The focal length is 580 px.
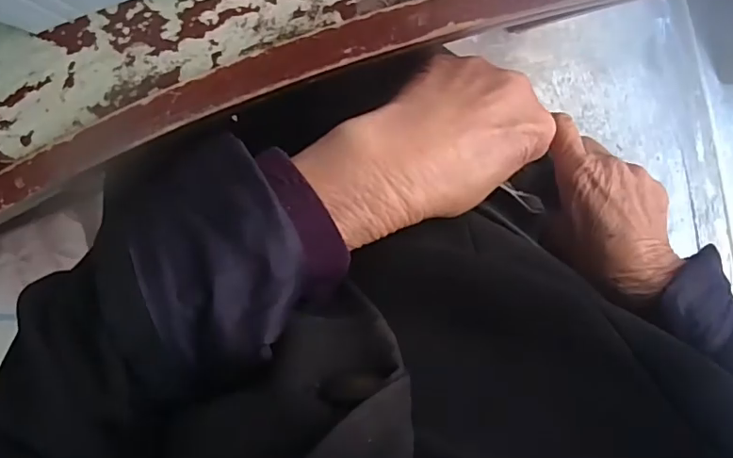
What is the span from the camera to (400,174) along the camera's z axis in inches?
9.45

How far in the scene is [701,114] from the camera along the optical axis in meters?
1.10

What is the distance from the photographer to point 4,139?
0.798 feet

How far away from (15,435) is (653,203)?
0.35 m

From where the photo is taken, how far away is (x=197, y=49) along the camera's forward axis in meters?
0.25

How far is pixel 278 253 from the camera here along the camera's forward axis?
0.691 ft

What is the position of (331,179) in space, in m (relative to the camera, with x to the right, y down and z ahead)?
(-0.014, -0.020, 0.235)

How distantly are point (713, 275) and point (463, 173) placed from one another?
16.9cm

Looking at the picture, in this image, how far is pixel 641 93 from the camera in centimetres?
103.6

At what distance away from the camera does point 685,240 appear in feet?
3.58

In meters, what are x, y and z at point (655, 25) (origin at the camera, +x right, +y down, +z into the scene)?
(0.587, -0.429, 1.035)

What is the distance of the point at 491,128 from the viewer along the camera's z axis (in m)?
0.26

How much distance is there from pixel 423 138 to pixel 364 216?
43 millimetres

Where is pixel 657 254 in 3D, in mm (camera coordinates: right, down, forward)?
(163, 11, 298)

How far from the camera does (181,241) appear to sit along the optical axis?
0.694 feet
